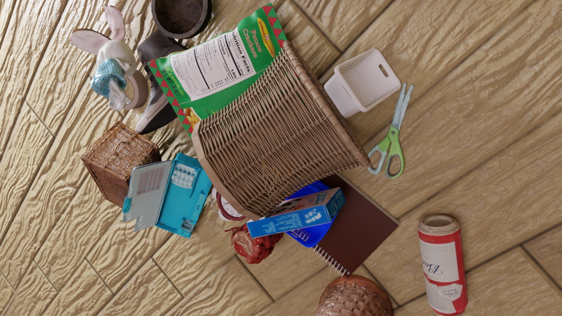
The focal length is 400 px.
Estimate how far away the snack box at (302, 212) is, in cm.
68.9
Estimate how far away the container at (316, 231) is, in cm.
76.0
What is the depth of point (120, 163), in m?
0.840
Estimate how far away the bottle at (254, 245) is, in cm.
83.5
